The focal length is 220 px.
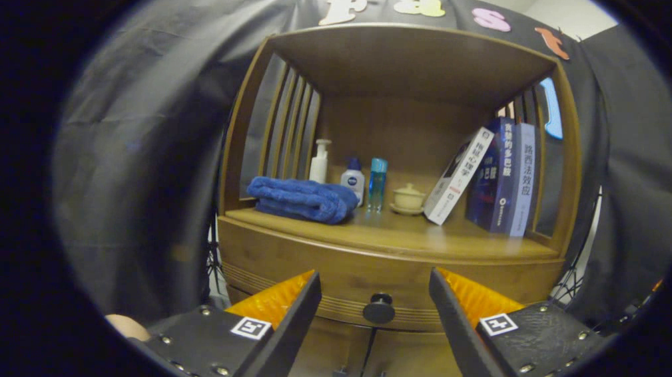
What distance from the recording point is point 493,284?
20.1 cm

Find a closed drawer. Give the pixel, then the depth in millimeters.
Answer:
(345, 277), 255 millimeters

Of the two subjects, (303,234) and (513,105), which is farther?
(513,105)

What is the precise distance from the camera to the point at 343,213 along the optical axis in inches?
13.15

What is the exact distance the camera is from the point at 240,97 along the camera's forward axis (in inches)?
12.29

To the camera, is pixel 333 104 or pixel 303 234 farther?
pixel 333 104

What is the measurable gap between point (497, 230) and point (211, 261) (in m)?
1.038

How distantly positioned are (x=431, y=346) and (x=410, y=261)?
0.193m

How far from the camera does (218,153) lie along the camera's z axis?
2.271ft

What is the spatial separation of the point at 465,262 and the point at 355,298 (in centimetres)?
15.1

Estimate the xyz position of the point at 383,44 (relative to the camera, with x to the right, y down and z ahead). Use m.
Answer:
(0.072, -0.312, 0.317)

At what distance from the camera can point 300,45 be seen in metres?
0.350

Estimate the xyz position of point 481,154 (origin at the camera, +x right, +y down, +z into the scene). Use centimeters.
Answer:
(29.0, -8.1, 36.3)

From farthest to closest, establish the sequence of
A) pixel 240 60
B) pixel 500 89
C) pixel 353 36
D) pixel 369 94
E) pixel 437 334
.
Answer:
pixel 240 60 → pixel 369 94 → pixel 500 89 → pixel 353 36 → pixel 437 334

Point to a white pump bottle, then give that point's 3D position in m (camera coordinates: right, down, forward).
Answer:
[321,162], at (-0.039, -0.076, 0.559)

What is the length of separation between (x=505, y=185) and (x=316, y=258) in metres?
0.364

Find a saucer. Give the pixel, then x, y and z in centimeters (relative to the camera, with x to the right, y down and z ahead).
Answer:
(408, 211), at (16.1, 5.8, 46.5)

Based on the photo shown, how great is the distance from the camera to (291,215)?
0.351 meters

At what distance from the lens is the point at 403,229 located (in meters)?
0.343

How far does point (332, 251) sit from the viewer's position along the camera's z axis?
259mm

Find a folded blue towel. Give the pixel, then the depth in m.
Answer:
[302,200], 0.336 m
